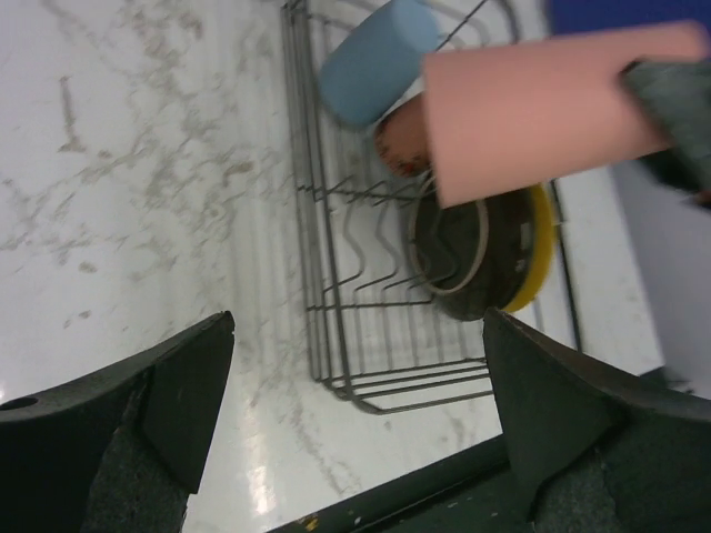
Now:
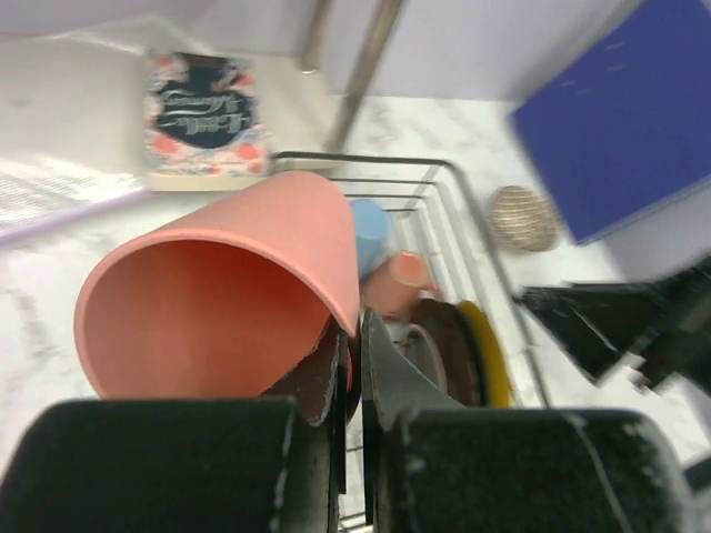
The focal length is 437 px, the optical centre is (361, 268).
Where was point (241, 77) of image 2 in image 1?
out of view
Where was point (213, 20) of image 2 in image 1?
out of view
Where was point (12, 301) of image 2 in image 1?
out of view
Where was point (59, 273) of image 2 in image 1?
out of view
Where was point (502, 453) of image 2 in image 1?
on the gripper
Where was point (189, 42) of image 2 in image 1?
out of view
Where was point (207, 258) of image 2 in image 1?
out of view
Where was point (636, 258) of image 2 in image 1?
[628, 177]
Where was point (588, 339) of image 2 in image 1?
out of view
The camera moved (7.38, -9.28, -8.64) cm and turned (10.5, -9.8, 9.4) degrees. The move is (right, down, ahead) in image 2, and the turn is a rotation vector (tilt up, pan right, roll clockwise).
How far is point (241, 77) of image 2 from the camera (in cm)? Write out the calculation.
Same point in image 1: out of view, so can't triangulate
Depth ~ 55.4 cm
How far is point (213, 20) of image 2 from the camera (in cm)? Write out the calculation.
Same point in image 1: out of view, so can't triangulate
Depth ~ 56.1 cm
